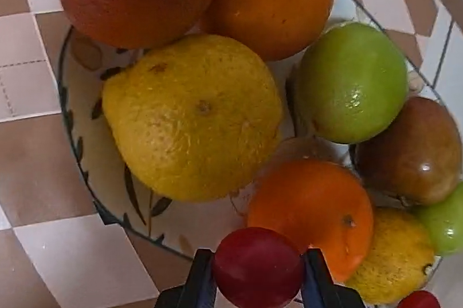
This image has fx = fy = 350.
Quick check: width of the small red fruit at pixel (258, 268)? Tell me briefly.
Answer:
Something like 3.0 cm.
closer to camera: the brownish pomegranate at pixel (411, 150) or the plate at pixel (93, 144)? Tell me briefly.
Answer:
Looks like the plate.
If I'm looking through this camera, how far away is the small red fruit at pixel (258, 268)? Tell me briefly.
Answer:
Roughly 10.6 cm from the viewpoint.
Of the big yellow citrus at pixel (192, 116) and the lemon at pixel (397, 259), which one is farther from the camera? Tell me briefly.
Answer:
The lemon.
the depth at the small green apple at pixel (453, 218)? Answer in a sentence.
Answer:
I'd say 19.3 cm.
